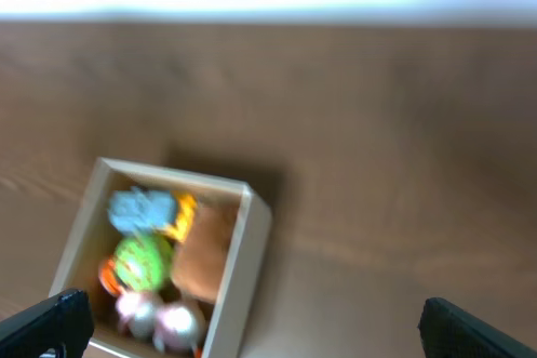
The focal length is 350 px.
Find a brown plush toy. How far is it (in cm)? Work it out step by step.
Pixel: (202, 252)
Edges: (191, 296), (212, 206)
Apparent size = sqrt((212 - 191)^2 + (296 - 206)^2) = 92 px
Real size: about 9.8 cm
Depth = focal length * real size / apparent size = 350 * 9.8 / 92 = 37.3 cm
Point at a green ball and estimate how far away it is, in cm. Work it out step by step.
Pixel: (144, 249)
Edges: (143, 234), (143, 290)
Apparent size = 290 - 234 = 56 px
Real size: about 6.4 cm
Depth = focal length * real size / apparent size = 350 * 6.4 / 56 = 40.0 cm
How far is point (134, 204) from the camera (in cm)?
41.7
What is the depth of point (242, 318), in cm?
39.3
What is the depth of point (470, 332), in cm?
7.6
